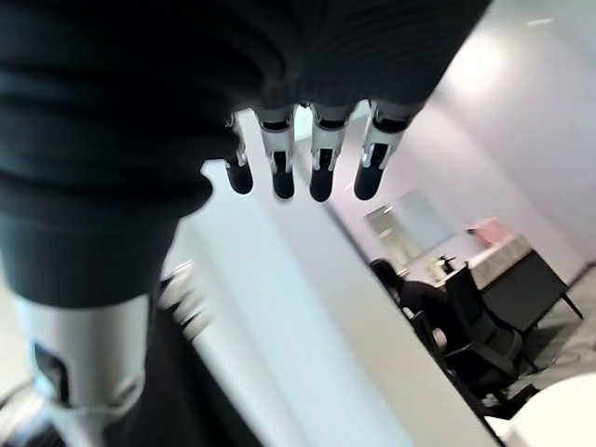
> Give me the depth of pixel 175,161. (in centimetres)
Roughly 6.3 cm from the viewpoint.
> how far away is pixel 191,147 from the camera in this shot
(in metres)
That's 0.063 m.
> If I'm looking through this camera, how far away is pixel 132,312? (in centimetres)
Roughly 7.9 cm from the viewpoint.
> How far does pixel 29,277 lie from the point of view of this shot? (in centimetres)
I'd say 6.7 cm.
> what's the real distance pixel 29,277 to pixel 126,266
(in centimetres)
Somewhere around 2.1 cm.
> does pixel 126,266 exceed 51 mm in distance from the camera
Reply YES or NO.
YES
